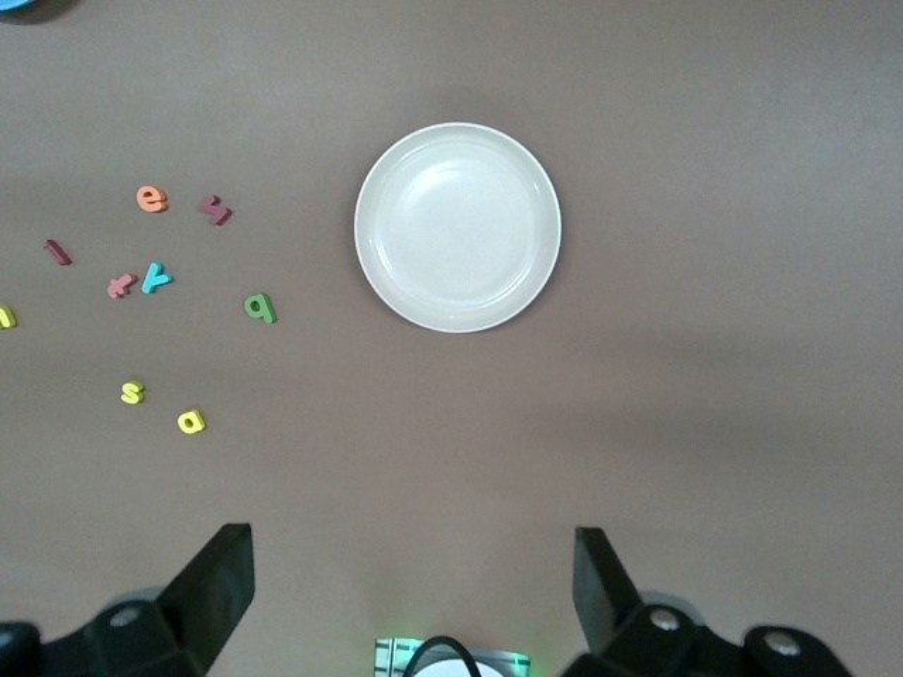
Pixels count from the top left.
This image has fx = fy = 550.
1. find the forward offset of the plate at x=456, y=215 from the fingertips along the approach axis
Approximately 395mm.
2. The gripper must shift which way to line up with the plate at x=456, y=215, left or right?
The plate at x=456, y=215? right.
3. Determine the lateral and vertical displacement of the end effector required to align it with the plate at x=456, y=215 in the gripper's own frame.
Go 16mm to the right and 139mm up.
